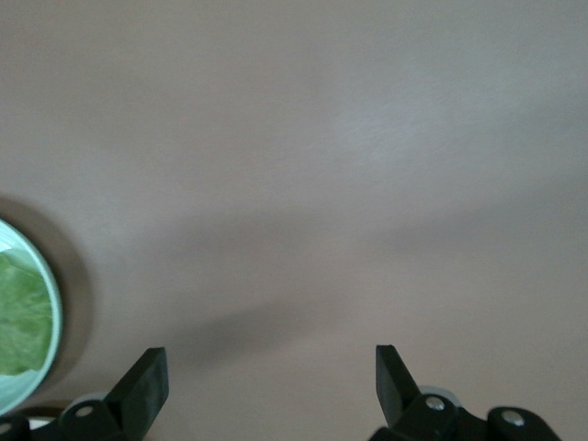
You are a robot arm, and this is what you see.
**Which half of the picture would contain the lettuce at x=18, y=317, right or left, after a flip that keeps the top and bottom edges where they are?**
right

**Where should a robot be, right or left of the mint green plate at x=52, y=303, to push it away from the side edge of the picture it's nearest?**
left

